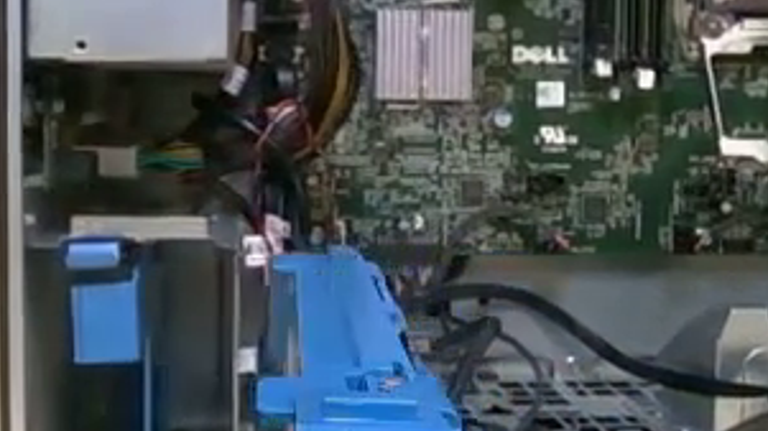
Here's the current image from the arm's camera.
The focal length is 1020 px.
<question>Estimate the small silver chip at 422,44's real width, not how big it looks in the image. (in centimeters) Reply in plain English.</question>
<answer>About 4 cm across.</answer>
<question>Say the depth of the small silver chip at 422,44. (in centimeters) Reply in plain English.</question>
<answer>It's roughly 47 cm from the lens.</answer>
